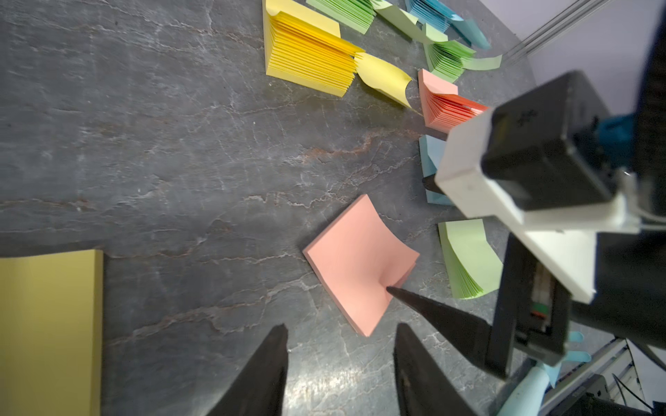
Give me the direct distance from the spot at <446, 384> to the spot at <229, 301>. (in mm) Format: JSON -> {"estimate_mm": 125}
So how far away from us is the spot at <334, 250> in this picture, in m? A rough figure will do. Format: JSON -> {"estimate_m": 0.19}
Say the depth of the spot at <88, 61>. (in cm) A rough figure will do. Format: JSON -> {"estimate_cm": 14}
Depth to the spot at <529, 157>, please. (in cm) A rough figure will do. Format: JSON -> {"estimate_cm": 7}
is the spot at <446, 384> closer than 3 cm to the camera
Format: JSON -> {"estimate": false}
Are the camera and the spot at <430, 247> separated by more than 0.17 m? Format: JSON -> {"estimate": true}
